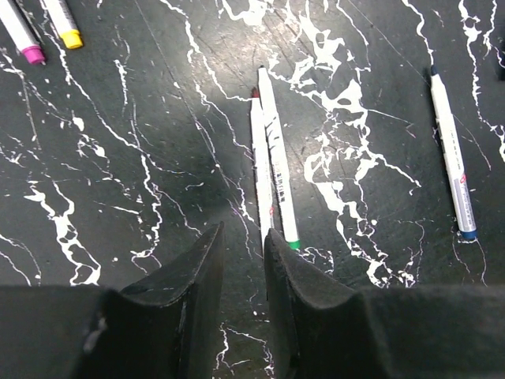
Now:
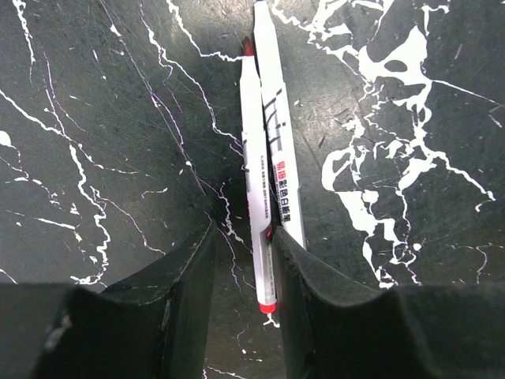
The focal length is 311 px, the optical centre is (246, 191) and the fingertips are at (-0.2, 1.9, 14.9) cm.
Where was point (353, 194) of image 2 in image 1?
[326, 184]
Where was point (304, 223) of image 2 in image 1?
[295, 206]
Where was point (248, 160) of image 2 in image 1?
[256, 161]
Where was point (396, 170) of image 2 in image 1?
[352, 167]
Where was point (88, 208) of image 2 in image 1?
[149, 198]
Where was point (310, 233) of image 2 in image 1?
[299, 213]
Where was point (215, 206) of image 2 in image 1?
[235, 194]
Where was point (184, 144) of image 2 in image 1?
[215, 152]
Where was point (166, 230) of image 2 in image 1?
[201, 213]
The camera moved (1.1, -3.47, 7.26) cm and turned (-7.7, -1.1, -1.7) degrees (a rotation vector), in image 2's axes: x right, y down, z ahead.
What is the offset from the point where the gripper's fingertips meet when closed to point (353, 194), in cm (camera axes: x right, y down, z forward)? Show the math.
Match in image 1: (326, 184)
Lens distortion: small
Corrected for the turn = (326, 184) rotated by (7.7, 1.1, 1.7) degrees = (334, 144)
Disparity in y = 144 - 194 = -50 px
Pixels from centre = 144 - 191 = -47 px
Depth = (focal length * move down - pixels from centre * move ahead) / disparity = (311 * (-3.47) - (-47) * 7.26) / (-50) = (-1079.17 - (-341.22)) / (-50) = -737.95 / (-50) = 14.8 cm
Right of the camera = (x - centre x) * depth / focal length = (353 - 246) * 14.8 / 311 = 5.1 cm
Down from the camera = (y - centre y) * depth / focal length = (194 - 191) * 14.8 / 311 = 0.1 cm
From the fingertips = (right, down, depth) - fingertips = (5.1, 0.1, 14.8) - (-0.2, 1.9, 14.9) = (5.3, -1.8, -0.1) cm
Would the fingertips close on that exact spot? no
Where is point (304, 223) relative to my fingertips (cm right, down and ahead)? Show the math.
Match in image 1: (295, 206)
Lens distortion: small
Corrected for the turn = (295, 206) rotated by (7.7, 1.1, 1.7) degrees = (301, 166)
Disparity in y = 166 - 223 = -57 px
Pixels from centre = 166 - 191 = -25 px
Depth = (focal length * move down - pixels from centre * move ahead) / disparity = (311 * (-3.47) - (-25) * 7.26) / (-57) = (-1079.17 - (-181.5)) / (-57) = -897.67 / (-57) = 15.7 cm
Right of the camera = (x - centre x) * depth / focal length = (304 - 246) * 15.7 / 311 = 2.9 cm
Down from the camera = (y - centre y) * depth / focal length = (223 - 191) * 15.7 / 311 = 1.6 cm
From the fingertips = (right, down, depth) - fingertips = (2.9, 1.6, 15.7) - (-0.2, 1.9, 14.9) = (3.1, -0.3, 0.8) cm
Would the fingertips close on that exact spot? maybe
